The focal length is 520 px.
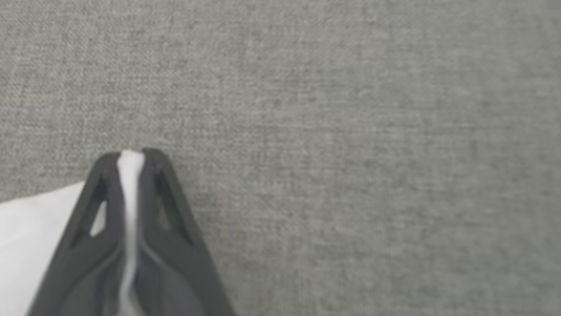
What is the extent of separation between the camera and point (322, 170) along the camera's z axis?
0.089 metres

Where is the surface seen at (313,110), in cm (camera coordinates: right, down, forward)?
(0.5, -0.8, 9.2)

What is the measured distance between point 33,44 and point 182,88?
3.4cm

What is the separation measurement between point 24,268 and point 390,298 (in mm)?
59

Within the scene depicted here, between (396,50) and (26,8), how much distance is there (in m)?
0.074

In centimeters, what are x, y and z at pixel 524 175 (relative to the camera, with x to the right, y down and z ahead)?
(3.5, 0.2, 9.1)

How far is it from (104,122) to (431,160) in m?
0.055

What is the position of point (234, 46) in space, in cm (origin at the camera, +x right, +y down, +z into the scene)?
(-0.8, -2.1, 9.7)

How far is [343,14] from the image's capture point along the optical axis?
101 millimetres

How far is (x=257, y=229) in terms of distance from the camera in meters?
0.085

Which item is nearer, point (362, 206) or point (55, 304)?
point (55, 304)

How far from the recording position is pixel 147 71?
3.77 inches

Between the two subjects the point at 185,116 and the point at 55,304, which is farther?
the point at 185,116

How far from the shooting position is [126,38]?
0.324ft

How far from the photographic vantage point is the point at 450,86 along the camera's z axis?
9.6 cm

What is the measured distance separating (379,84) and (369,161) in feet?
0.046

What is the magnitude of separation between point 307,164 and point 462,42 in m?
0.035

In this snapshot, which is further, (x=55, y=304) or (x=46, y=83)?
(x=46, y=83)

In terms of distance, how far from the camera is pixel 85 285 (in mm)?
68

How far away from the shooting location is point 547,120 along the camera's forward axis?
95 millimetres

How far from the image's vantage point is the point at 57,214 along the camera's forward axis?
8.5cm
